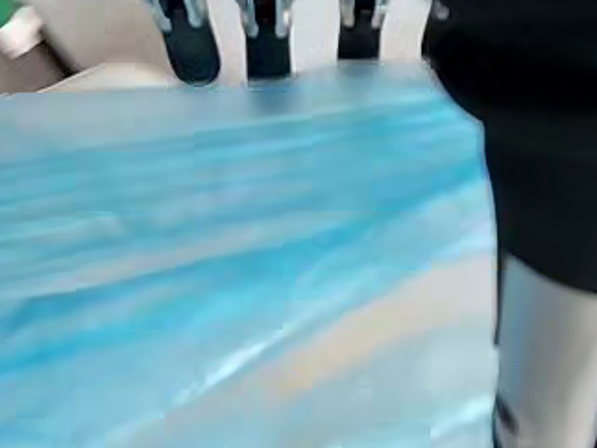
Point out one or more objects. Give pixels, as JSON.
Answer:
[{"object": "film", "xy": [91, 293]}]

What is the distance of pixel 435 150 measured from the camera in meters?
0.16

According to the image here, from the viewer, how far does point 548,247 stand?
5.6cm

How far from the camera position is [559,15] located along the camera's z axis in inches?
1.78

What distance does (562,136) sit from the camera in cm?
4.9

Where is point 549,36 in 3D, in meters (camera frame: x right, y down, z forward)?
(0.022, -0.017, 0.047)

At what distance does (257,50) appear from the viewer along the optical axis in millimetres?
155

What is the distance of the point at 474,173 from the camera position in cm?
16.0

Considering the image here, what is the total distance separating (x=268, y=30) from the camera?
5.77 inches

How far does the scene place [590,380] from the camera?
0.06 m

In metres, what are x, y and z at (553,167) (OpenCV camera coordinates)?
(0.024, -0.005, 0.051)
